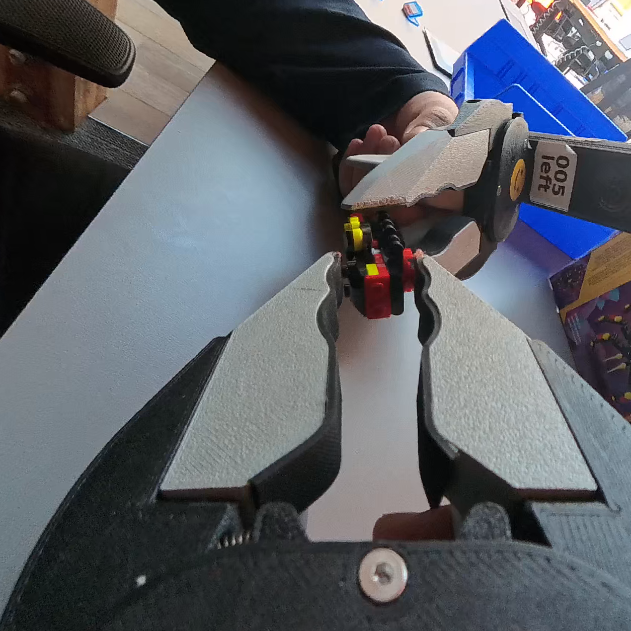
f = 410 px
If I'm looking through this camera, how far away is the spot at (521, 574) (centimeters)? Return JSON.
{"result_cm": 4.8}
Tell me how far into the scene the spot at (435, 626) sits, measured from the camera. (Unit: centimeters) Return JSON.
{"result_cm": 4.5}
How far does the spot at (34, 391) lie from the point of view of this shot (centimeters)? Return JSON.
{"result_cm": 16.4}
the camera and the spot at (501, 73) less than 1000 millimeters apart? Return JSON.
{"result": true}
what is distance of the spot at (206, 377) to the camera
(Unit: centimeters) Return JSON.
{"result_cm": 8.9}
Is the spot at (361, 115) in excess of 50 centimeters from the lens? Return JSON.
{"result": false}
